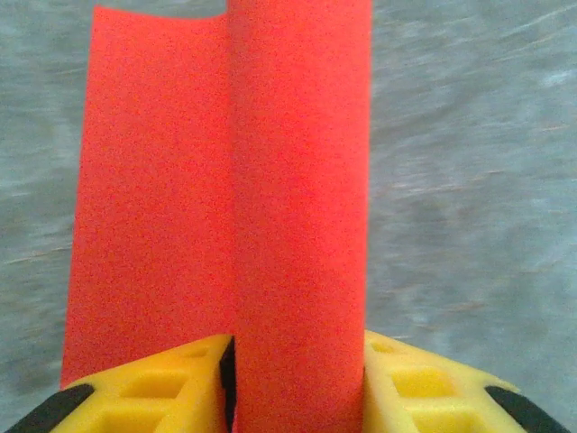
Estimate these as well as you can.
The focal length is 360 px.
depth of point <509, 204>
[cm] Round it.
17 centimeters.
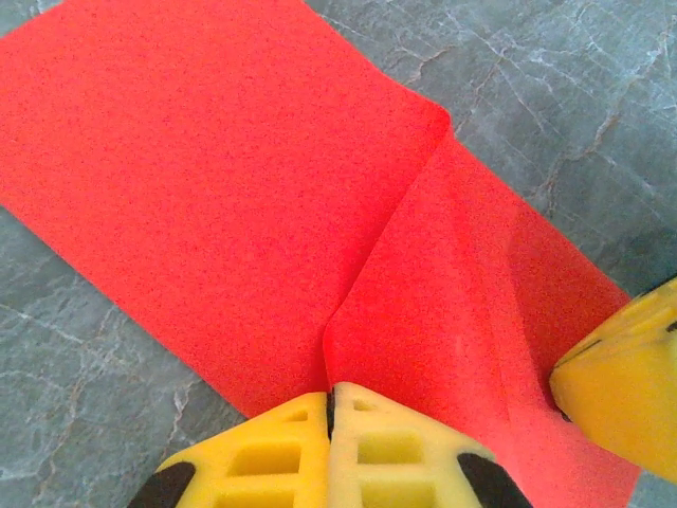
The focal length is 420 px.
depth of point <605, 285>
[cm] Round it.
12 centimeters.
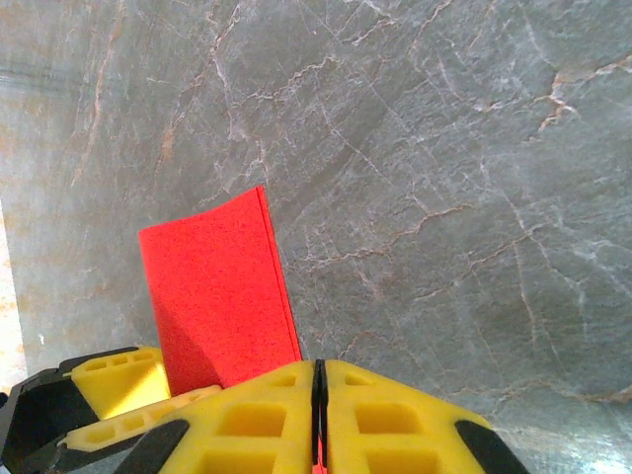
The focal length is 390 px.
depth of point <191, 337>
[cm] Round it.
20 centimeters.
